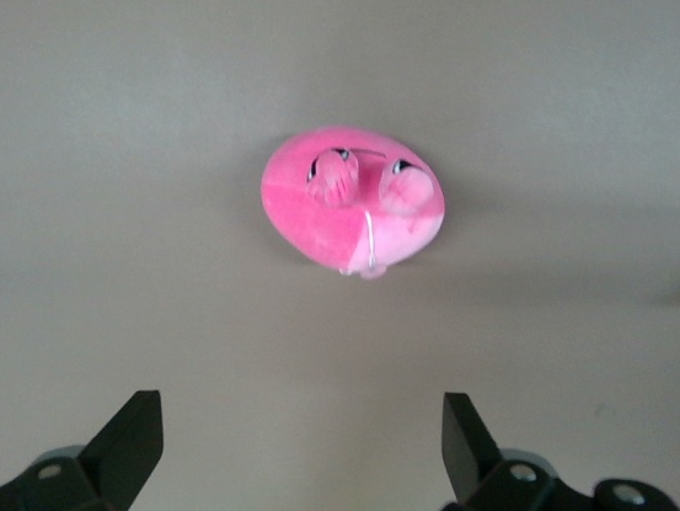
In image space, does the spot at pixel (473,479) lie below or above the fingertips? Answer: In the image, the spot at pixel (473,479) is below the fingertips.
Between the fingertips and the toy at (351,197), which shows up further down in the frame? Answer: In the frame, the fingertips appear further down.
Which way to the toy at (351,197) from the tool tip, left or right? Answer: Relative to the gripper, the toy at (351,197) is on the right.
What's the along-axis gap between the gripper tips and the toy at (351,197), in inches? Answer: Along the tool axis, the toy at (351,197) sits beyond the tool tip by 10.5 in.
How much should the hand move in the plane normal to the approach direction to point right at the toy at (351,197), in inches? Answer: In the tool frame, pointing the fingers straight at the toy at (351,197) calls for a shift of 1.0 in to the right and 3.0 in up.
